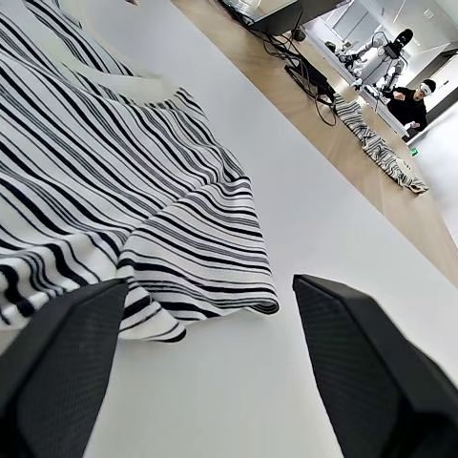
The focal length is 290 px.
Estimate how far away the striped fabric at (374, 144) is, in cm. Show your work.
Physical size ≈ 32.3 cm
Edges: (335, 97), (416, 193)
Size in the image = √((416 - 335)² + (193 - 97)²) = 126 px
Depth = focal length × physical size / size in the image = 290 × 32.3 / 126 = 74.3 cm
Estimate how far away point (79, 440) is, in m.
0.07
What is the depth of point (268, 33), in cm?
70.5
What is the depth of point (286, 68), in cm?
64.9
